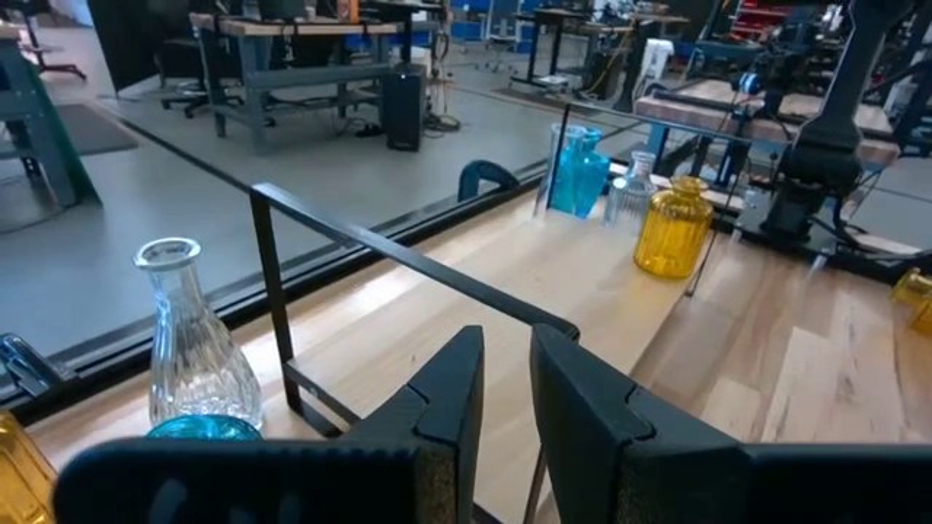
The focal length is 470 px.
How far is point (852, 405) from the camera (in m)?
0.409
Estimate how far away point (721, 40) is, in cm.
286.4
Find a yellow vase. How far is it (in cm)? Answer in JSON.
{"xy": [26, 473], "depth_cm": 23.1}
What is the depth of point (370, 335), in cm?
36.8
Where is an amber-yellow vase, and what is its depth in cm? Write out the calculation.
Pixel: (677, 223)
Endpoints: (660, 275), (692, 178)
Apparent size = √((692 − 660)² + (275 − 178)²) = 102 px
Actual size ≈ 9.8 cm
Depth = focal length × actual size ÷ apparent size = 470 × 9.8 ÷ 102 = 45.2 cm
